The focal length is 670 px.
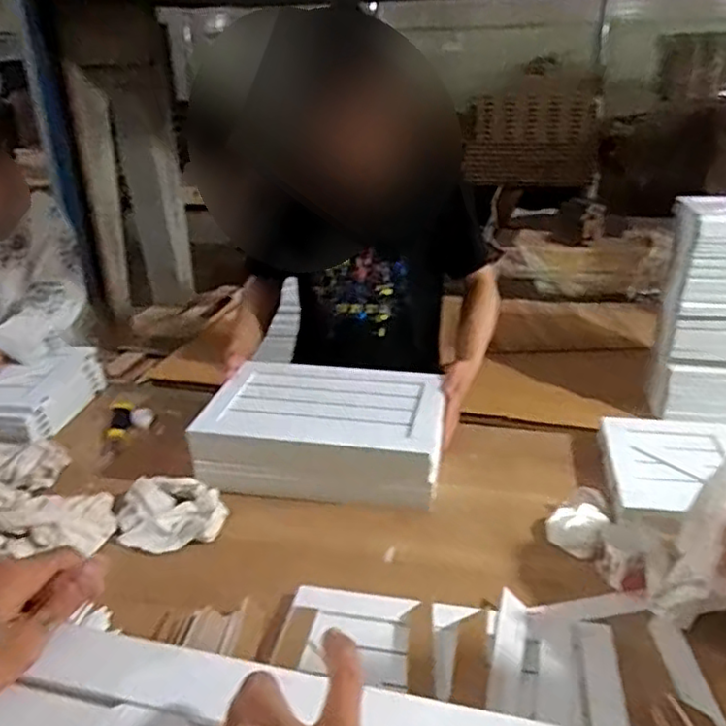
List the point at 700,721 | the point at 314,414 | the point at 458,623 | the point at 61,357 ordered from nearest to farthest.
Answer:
1. the point at 700,721
2. the point at 458,623
3. the point at 314,414
4. the point at 61,357

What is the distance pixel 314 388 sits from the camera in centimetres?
131.2

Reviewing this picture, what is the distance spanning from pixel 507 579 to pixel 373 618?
251 millimetres

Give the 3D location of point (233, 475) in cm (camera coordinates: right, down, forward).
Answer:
(-22.6, 19.6, 116.4)

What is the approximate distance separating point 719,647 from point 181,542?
0.786 metres

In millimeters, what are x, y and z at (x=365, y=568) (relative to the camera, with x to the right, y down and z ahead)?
(4, 316, 1028)

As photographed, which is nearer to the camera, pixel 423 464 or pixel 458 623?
pixel 458 623

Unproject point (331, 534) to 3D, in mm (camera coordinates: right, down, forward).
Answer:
(-51, 276, 1073)

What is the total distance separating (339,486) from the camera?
1.139m

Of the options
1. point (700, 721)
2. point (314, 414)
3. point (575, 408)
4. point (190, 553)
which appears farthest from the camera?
point (575, 408)

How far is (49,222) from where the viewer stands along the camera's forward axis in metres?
1.686

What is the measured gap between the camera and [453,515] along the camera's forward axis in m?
1.112

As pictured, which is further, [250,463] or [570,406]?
[570,406]

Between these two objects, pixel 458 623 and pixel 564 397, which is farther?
pixel 564 397

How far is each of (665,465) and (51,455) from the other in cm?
110.5

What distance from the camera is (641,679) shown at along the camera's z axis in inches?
31.44

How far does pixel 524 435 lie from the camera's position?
129.0 cm

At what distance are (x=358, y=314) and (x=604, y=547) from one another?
679 millimetres

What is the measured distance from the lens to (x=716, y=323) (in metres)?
2.216

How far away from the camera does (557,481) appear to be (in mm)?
1262

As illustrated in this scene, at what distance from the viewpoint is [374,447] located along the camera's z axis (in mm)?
1112

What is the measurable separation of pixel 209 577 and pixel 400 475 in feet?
1.117

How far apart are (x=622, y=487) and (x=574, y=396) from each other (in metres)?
1.433
